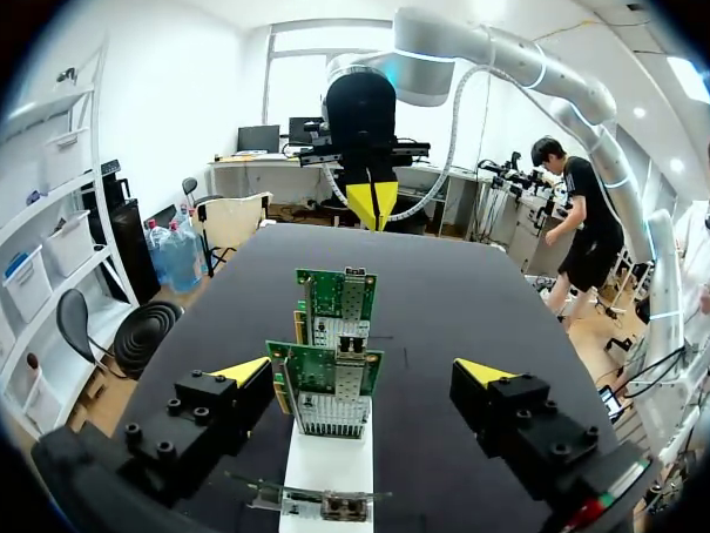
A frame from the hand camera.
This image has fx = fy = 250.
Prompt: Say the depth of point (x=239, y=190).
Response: 2938 mm

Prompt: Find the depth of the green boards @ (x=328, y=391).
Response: 147 mm

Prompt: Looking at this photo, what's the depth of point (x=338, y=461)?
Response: 171 mm

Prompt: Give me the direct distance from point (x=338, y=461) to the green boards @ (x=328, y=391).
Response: 97 mm

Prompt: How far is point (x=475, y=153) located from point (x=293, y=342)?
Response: 3102 mm

